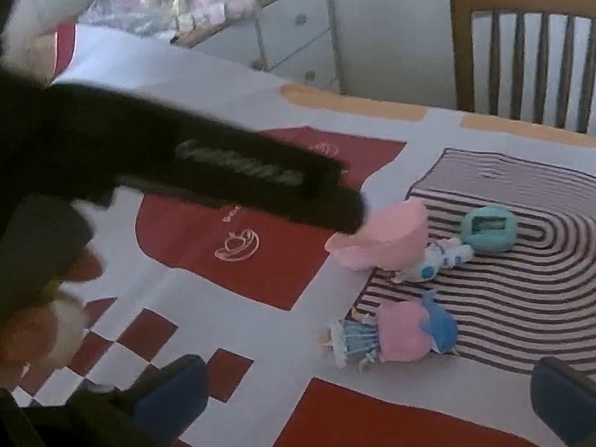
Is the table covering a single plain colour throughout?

No, it is patterned.

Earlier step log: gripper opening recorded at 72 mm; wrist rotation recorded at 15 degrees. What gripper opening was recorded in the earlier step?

72 mm

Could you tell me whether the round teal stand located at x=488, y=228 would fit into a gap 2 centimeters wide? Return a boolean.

False

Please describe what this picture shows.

A dark gripper is positioned above a table with a patterned red, white and striped covering, on which several small pink, blue and teal items rest, with a wooden chair back and white drawers in the background.

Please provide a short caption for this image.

Small colourful items on a patterned tablecloth

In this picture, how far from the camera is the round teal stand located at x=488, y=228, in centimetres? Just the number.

32.9

